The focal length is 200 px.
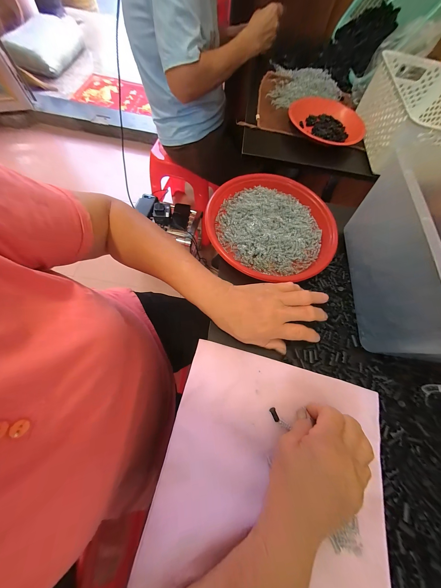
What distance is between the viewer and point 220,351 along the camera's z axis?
0.29m

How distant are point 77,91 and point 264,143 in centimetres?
234.9

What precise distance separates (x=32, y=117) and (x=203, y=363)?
2258 mm

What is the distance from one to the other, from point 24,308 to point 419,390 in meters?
0.49

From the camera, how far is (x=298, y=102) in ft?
1.68

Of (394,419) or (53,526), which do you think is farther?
(394,419)

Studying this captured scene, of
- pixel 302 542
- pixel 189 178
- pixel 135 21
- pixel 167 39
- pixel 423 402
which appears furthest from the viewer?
pixel 189 178

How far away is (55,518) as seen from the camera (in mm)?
153

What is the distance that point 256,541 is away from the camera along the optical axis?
18.7 centimetres

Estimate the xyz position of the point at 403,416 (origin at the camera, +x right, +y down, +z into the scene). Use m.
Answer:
(0.250, 0.167, 0.266)

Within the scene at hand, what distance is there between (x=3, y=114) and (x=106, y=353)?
225.3 centimetres

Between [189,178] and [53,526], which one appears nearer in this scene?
[53,526]

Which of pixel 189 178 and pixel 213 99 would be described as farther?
pixel 189 178

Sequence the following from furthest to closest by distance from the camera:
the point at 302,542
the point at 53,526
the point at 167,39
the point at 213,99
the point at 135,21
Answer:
the point at 213,99, the point at 135,21, the point at 167,39, the point at 302,542, the point at 53,526

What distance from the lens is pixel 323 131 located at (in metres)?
0.51

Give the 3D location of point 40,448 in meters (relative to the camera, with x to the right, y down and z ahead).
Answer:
(-0.144, 0.124, 0.157)

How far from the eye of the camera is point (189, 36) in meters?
0.46

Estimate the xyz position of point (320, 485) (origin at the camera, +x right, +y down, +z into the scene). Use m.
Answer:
(0.092, 0.177, 0.180)

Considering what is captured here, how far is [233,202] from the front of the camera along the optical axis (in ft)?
1.25

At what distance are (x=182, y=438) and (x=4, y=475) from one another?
0.494ft

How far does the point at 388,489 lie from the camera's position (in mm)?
238

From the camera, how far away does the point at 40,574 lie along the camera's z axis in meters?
0.14

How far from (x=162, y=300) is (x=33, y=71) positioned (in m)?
2.61
